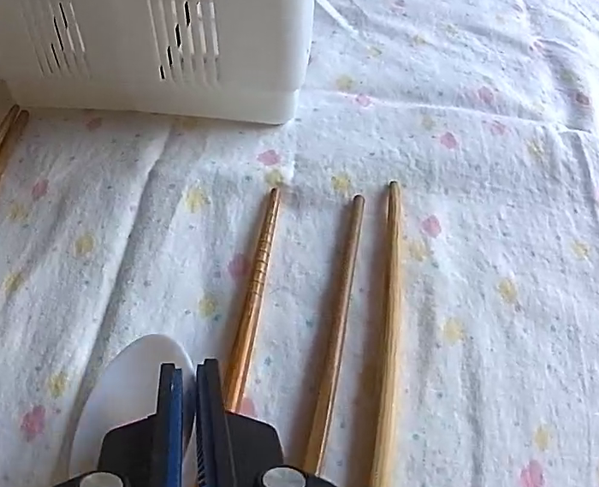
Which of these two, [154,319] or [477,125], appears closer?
[154,319]

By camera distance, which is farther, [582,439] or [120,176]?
[120,176]

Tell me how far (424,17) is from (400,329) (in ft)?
0.636

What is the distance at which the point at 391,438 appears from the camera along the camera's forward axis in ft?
0.429

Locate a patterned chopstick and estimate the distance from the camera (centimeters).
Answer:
(258, 282), 15.9 centimeters

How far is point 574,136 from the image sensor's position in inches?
8.59

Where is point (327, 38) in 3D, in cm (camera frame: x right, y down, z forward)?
(1.7, -10.1, 25.1)

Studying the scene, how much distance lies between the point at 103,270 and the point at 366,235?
3.45 inches

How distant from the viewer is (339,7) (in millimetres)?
274

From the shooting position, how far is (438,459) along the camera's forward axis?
0.440 feet

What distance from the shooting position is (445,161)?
0.200 metres

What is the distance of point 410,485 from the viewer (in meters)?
0.129

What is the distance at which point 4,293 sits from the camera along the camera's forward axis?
15.5 centimetres

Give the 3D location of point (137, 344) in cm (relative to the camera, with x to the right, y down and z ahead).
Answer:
(-4.4, 2.8, 13.9)

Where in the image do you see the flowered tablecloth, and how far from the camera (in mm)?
(528,205), 193 mm

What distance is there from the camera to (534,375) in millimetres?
151

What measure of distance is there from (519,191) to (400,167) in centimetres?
5.1

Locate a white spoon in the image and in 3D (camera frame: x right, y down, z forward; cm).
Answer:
(121, 402), at (-4.6, 4.2, 12.9)

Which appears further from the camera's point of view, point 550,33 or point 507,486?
point 550,33

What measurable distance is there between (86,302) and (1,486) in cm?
6.3
